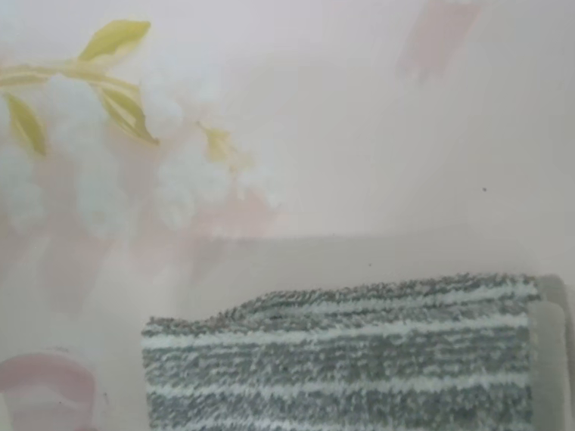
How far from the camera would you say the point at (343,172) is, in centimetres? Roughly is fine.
About 17 centimetres from the camera.
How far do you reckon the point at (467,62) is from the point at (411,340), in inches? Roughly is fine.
About 3 inches.
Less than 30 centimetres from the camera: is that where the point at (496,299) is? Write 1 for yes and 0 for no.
1
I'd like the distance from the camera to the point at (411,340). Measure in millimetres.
Around 149 millimetres.
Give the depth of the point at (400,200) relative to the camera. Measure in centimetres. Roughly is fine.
16 centimetres or so.
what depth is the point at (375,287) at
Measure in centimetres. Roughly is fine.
16 centimetres from the camera.
